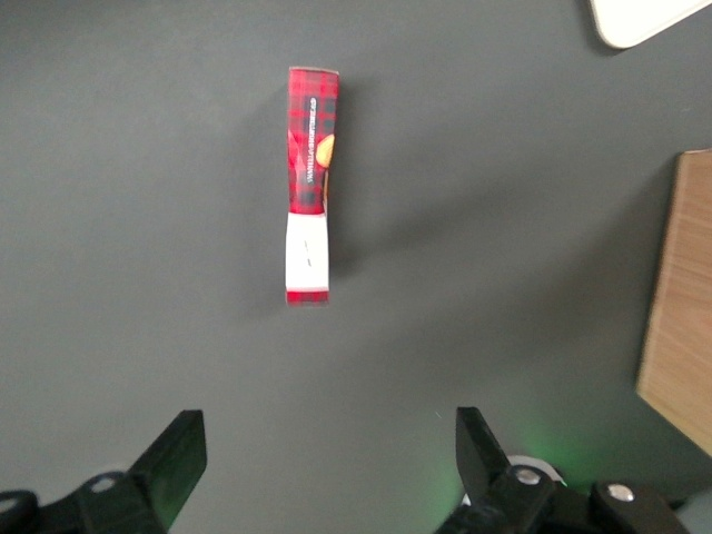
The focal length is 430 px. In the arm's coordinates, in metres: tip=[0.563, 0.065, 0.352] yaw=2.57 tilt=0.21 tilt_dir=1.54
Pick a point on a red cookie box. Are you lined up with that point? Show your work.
Red cookie box: pixel (308, 184)
Where the gripper would land: (314, 241)
Error right in the image ≈ -0.004 m
Error up in the image ≈ 0.052 m
Image right, in the arm's axes = (cos(yaw), sin(yaw)) = (cos(2.57), sin(2.57)) = (-0.841, 0.541)
Image up, in the arm's axes = (-sin(yaw), cos(yaw)) = (-0.541, -0.841)
Move = error right × image right + error up × image up = -0.004 × (-0.841, 0.541) + 0.052 × (-0.541, -0.841) = (-0.025, -0.046) m
Target = tip + move = (0.563, 0.065) + (-0.025, -0.046) = (0.538, 0.019) m
Length of the move = √((-0.025)² + (-0.046)²) = 0.052 m
Lined up (within 0.02 m)? 0.052 ≥ 0.02, so no
